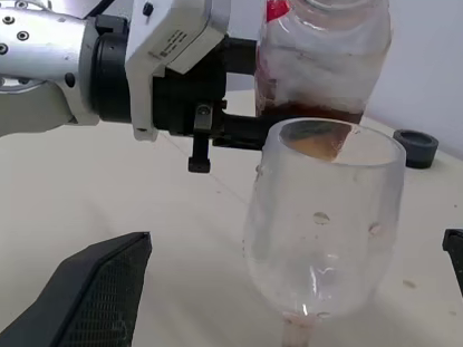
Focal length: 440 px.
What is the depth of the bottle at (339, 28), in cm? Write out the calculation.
Physical size ~ 6.0 cm
Edges: (262, 25), (390, 30)
Size in the image = sqrt((390 - 262)**2 + (30 - 25)**2) = 128 px
Distance from the camera = focal length * physical size / size in the image = 440 * 6.0 / 128 = 20.6 cm
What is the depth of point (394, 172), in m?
0.184
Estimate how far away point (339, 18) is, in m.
0.193
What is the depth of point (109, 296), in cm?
7.7
